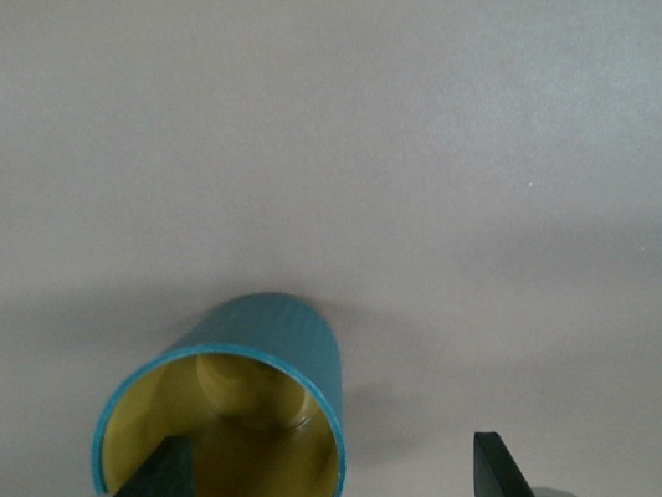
distance, fingertips to the cup at (226, 455) = 8 cm
